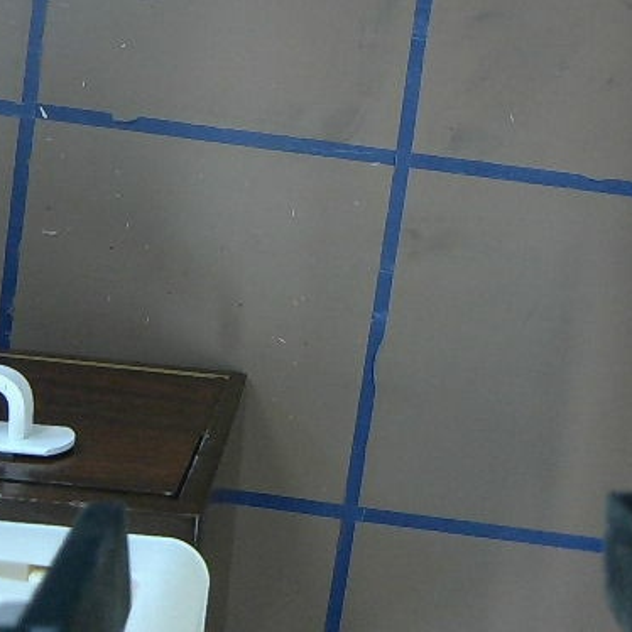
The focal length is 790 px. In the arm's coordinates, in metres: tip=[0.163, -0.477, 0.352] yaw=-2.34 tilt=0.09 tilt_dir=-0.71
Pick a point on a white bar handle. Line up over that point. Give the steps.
White bar handle: at (12, 436)
Where the gripper would land: (329, 307)
Gap right in the image ≈ -0.146 m
Gap up in the image ≈ -0.034 m
Image right, in the arm's axes = (cos(yaw), sin(yaw)) = (cos(-2.34), sin(-2.34)) = (-0.696, -0.718)
Image up, in the arm's axes = (-sin(yaw), cos(yaw)) = (0.718, -0.696)
Move = gap right * image right + gap up * image up = -0.146 * (-0.696, -0.718) + (-0.034) * (0.718, -0.696) = (0.077, 0.128) m
Target = tip + move = (0.163, -0.477) + (0.077, 0.128) = (0.240, -0.349) m
Length of the move = sqrt(0.077^2 + 0.128^2) = 0.149 m
Already lined up (within 0.02 m)? 0.149 >= 0.02, so no
